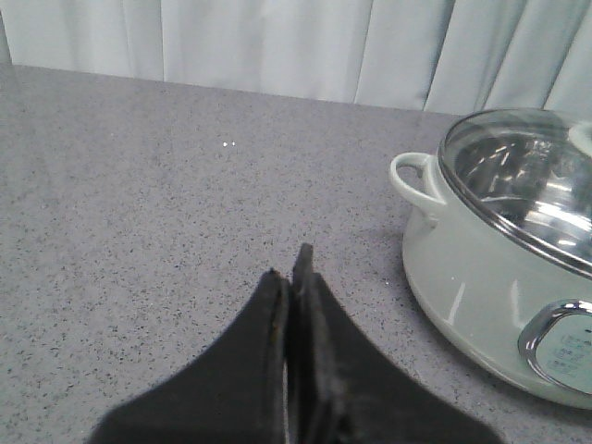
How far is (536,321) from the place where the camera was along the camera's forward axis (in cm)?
29.0

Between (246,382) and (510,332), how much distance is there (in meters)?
0.290

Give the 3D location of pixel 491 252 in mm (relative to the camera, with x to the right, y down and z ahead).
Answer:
(128, 34, 300)

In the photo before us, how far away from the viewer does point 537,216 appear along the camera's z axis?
46.2cm

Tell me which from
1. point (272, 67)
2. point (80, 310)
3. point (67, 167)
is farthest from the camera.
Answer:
point (272, 67)

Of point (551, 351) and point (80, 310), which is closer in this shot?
point (551, 351)

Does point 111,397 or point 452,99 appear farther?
point 452,99

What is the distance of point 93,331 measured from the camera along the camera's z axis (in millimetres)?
361

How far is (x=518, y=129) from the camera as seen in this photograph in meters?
0.437

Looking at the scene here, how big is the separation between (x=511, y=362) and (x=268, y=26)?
0.568 metres

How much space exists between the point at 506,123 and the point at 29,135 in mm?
567

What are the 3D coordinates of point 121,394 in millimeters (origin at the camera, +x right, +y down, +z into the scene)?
(-123, 135, 321)

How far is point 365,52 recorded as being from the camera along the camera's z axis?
2.312 feet

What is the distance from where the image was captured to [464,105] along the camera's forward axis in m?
0.751

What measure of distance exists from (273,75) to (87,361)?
1.744ft

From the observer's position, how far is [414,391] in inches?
2.64

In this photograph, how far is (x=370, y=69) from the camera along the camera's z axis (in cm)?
72.2

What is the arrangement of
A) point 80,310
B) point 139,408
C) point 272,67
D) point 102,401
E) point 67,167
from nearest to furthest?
1. point 139,408
2. point 102,401
3. point 80,310
4. point 67,167
5. point 272,67

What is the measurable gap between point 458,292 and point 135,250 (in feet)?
0.960

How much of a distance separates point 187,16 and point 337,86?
0.837 feet

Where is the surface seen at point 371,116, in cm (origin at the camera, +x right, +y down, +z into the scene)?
(12.0, -13.7, 72.8)

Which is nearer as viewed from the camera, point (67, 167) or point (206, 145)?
point (67, 167)

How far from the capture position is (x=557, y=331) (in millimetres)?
283
